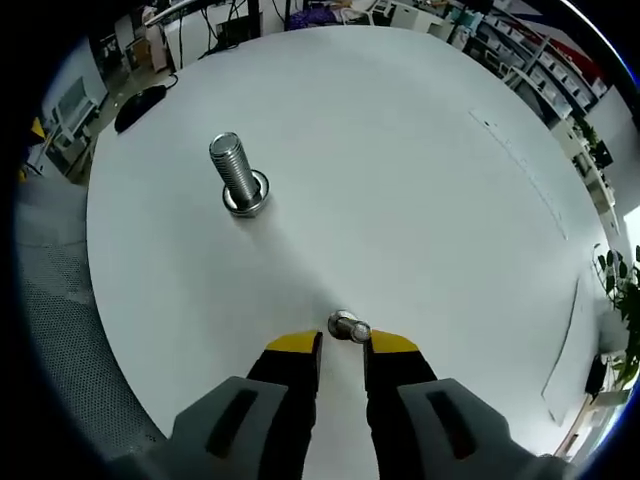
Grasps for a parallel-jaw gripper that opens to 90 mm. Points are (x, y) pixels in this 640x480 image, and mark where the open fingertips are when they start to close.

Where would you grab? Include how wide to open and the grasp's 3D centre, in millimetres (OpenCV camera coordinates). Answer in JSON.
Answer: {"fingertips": [[208, 189], [265, 159]], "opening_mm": 42, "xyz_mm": [-62, -42, 121]}

